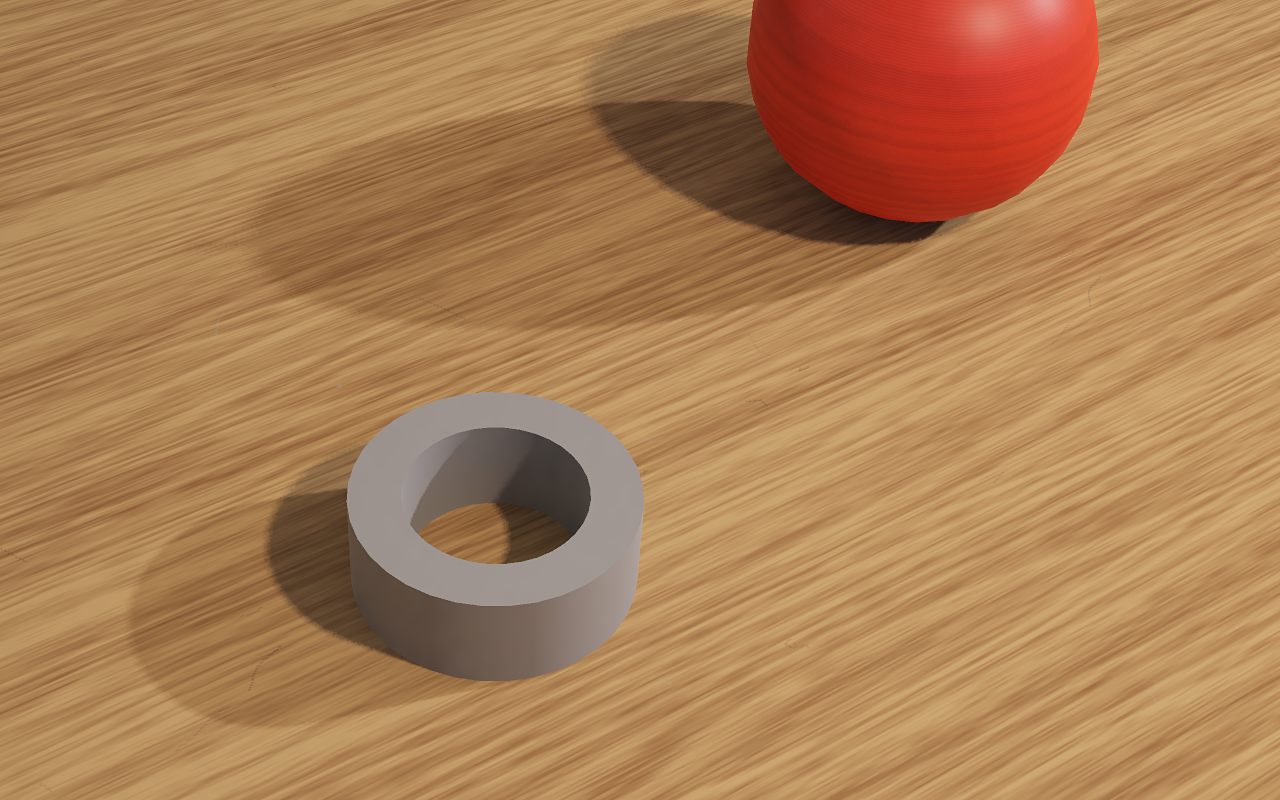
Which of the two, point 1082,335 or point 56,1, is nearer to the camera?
point 1082,335

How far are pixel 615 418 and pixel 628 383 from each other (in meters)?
0.010

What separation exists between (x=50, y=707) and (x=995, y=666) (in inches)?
6.18

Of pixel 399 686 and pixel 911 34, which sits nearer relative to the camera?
pixel 399 686

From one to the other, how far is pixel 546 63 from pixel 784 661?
0.595 feet

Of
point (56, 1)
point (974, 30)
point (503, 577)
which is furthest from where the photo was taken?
point (56, 1)

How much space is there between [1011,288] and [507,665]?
14.7 cm

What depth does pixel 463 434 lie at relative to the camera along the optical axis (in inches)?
13.86

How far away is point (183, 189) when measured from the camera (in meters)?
0.426

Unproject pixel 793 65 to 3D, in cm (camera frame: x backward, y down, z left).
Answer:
(-40.0, -6.6, -3.0)

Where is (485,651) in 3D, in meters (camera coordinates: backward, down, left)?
(-0.331, 0.041, 0.025)

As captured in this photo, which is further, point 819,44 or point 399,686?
point 819,44

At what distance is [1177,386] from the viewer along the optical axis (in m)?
0.400

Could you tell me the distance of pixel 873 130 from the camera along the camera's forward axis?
0.395 metres

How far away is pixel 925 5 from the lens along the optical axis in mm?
386

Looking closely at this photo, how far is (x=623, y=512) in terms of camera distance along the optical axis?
34.0 centimetres

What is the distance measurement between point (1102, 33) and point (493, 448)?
21.8 cm

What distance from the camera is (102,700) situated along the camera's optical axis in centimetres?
32.8

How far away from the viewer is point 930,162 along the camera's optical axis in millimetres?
397

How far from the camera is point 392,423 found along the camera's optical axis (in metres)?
0.352

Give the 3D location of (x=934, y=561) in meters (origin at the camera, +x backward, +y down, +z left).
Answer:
(-0.362, 0.029, -0.053)

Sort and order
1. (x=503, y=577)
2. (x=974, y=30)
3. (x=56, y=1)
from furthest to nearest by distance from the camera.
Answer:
(x=56, y=1) > (x=974, y=30) > (x=503, y=577)
